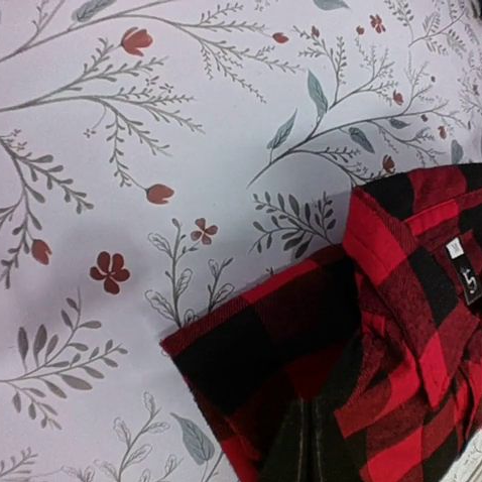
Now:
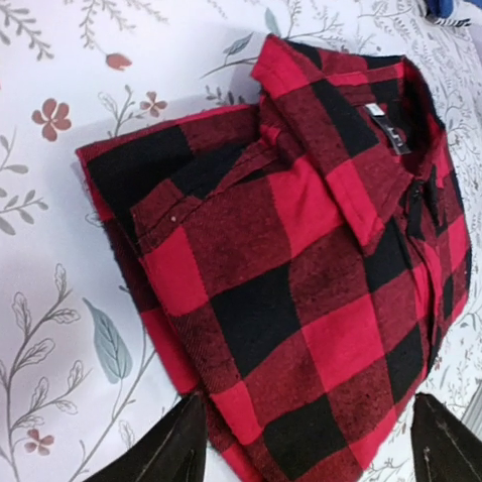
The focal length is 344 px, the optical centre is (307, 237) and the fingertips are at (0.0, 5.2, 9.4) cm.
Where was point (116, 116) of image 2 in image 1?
[170, 254]
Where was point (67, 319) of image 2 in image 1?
[159, 429]
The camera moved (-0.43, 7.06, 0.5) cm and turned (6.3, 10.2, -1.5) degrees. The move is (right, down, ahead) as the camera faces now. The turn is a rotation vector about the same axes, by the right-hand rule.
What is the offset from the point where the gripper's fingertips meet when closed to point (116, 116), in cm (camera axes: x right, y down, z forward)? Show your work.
Same point in image 1: (170, 254)
Lens distortion: too large to triangulate
Estimated depth ≈ 12.2 cm
Right of the camera ≈ -8.0 cm
Down from the camera ≈ -5.0 cm
Offset = (right, down, depth) - fingertips = (-8.0, -5.0, 12.2) - (0.0, 5.2, 9.4) = (-8.0, -10.2, 2.8) cm
If I closed now, would that point be between the fingertips? no
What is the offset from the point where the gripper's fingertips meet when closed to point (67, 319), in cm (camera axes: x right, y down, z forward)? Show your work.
Same point in image 1: (159, 429)
Lens distortion: too large to triangulate
Estimated depth ≈ 10.3 cm
Right of the camera ≈ -8.9 cm
Down from the camera ≈ 3.0 cm
Offset = (right, down, depth) - fingertips = (-8.9, 3.0, 10.3) - (0.0, 5.2, 9.4) = (-8.9, -2.2, 0.9) cm
If I closed now, would that point be between the fingertips? no
